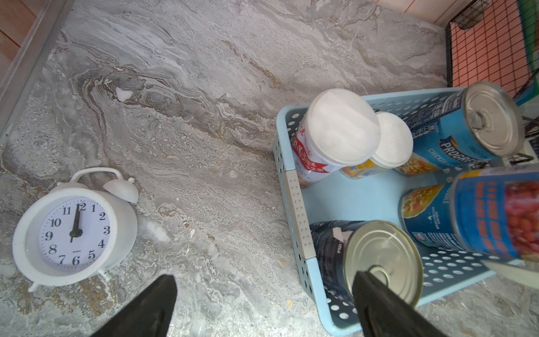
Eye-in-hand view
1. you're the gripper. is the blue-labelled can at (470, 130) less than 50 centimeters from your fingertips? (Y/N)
Y
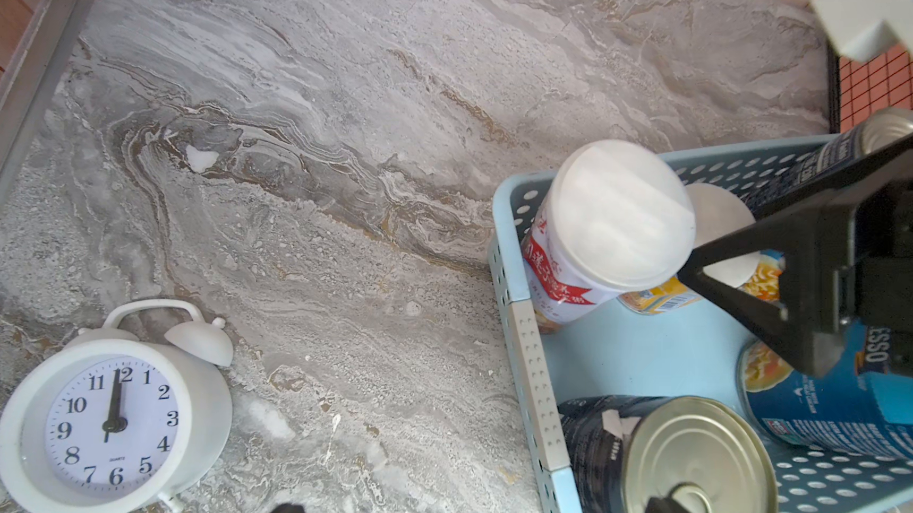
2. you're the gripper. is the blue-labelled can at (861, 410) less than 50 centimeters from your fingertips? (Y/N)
Y
